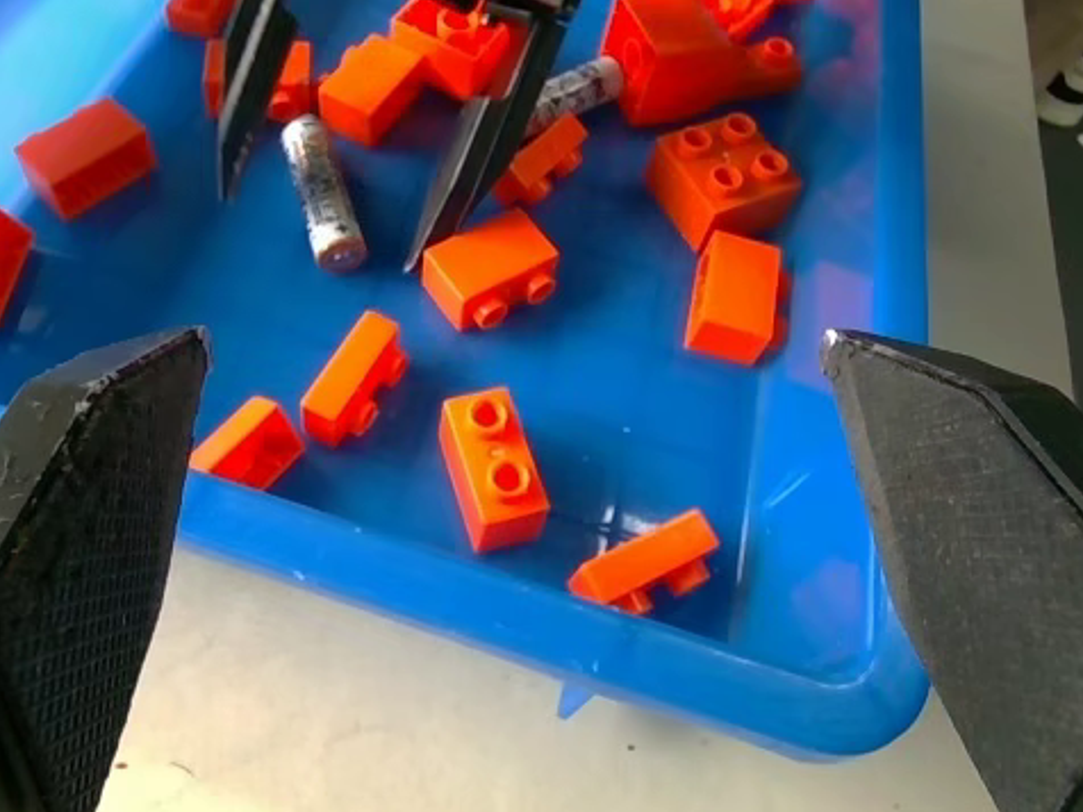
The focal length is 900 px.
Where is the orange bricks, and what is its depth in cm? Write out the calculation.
Pixel: (488, 267)
Edge pixels: (435, 302), (548, 240)
Apparent size = √((548 − 435)² + (302 − 240)²) = 129 px
Actual size ≈ 3.2 cm
Distance from the camera = focal length × actual size ÷ apparent size = 900 × 3.2 ÷ 129 = 22.3 cm
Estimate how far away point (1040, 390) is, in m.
0.073
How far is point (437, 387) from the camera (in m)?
0.213
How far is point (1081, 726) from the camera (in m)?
0.059
